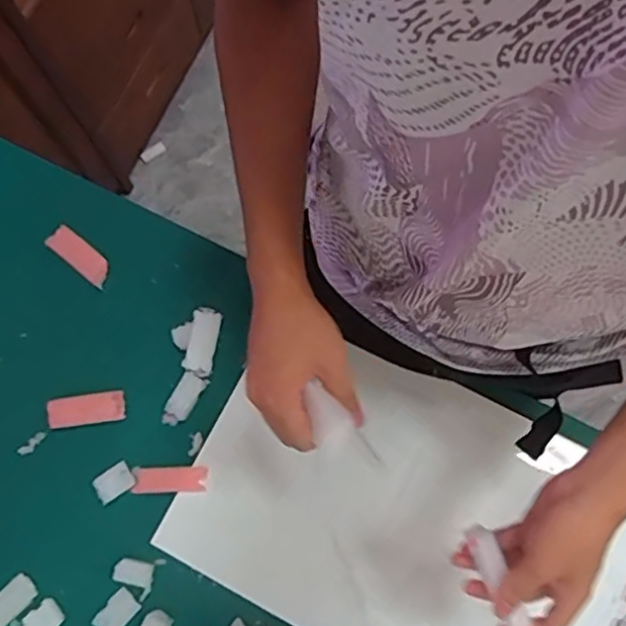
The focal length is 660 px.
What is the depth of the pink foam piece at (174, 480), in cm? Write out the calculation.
Opposite edges: (135, 481), (207, 478)
Physical size ~ 7.6 cm
Size in pixels = sqrt((207 - 135)**2 + (481 - 478)**2) = 72 px
Distance = focal length * physical size / size in pixels = 660 * 7.6 / 72 = 69.7 cm
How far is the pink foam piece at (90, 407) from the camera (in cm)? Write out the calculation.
Opposite edges: (46, 415), (125, 404)
Physical size ~ 8.6 cm
Size in pixels = sqrt((125 - 46)**2 + (415 - 404)**2) = 80 px
Distance = focal length * physical size / size in pixels = 660 * 8.6 / 80 = 71.0 cm
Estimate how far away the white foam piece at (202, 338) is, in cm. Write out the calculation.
Opposite edges: (210, 308), (195, 374)
Physical size ~ 7.3 cm
Size in pixels = sqrt((210 - 195)**2 + (374 - 308)**2) = 68 px
Distance = focal length * physical size / size in pixels = 660 * 7.3 / 68 = 70.9 cm
